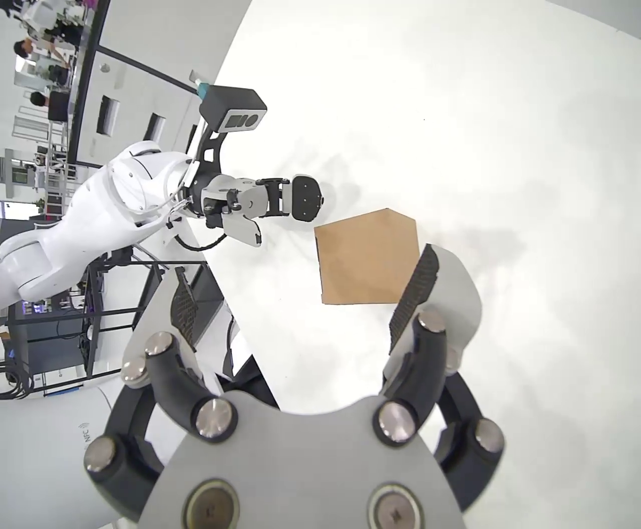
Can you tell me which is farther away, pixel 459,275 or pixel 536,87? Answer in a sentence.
Pixel 536,87 is the more distant one.
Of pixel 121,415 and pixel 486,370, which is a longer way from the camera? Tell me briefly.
pixel 486,370
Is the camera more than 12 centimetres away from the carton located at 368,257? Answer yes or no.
Yes.
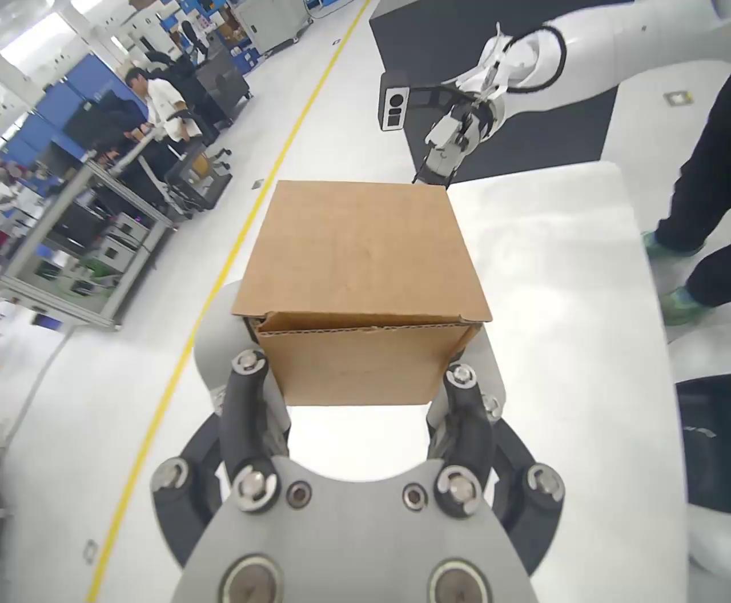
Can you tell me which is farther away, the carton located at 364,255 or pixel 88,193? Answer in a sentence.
Pixel 88,193 is the more distant one.
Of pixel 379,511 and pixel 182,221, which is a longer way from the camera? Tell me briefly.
pixel 182,221
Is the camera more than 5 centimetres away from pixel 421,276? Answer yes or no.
Yes.
